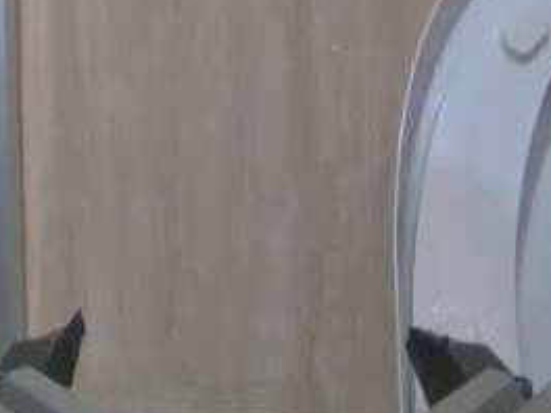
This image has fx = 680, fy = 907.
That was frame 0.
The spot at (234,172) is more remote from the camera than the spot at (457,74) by 28 centimeters.
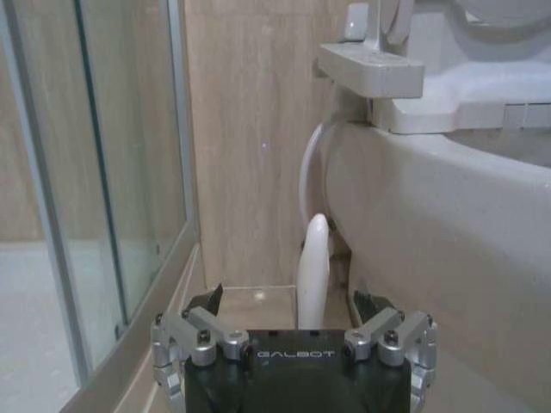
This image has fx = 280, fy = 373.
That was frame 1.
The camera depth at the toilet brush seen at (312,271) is 20 centimeters.
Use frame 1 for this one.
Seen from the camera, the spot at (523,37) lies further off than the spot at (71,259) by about 7 centimeters.
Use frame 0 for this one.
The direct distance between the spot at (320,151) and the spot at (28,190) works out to 37 centimeters.
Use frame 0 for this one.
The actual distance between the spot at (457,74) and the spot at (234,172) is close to 35 centimeters.
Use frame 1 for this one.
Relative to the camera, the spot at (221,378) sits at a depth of 12 centimeters.
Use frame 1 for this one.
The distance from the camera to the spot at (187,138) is 75 centimeters.
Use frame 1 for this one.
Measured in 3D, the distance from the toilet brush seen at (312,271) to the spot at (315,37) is 64 centimeters.
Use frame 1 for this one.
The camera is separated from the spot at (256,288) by 84 centimeters.
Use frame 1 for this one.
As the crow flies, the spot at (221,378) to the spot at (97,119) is 39 centimeters.
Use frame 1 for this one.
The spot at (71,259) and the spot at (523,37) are 72 centimeters apart.
